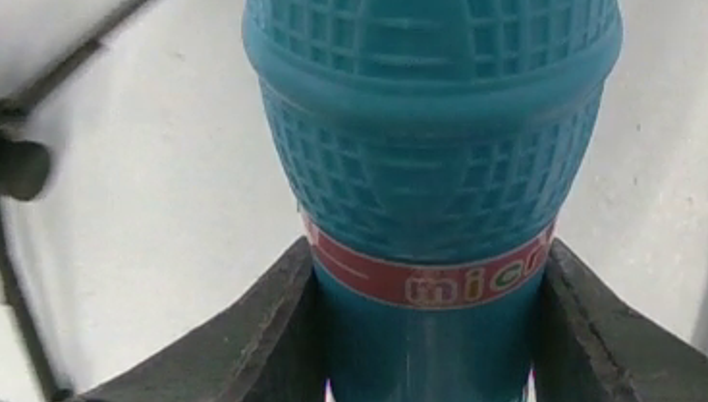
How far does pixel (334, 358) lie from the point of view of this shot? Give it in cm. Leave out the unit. 12.4
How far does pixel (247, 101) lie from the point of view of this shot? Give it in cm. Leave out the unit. 31.8
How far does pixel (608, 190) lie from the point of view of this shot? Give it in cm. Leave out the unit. 29.8
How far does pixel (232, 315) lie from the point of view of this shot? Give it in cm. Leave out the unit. 10.7
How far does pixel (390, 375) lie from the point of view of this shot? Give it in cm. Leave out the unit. 11.6
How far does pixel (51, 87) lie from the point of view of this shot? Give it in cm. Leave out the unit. 32.9
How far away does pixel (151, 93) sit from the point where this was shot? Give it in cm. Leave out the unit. 32.5
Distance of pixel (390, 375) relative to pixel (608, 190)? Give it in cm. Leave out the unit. 20.4
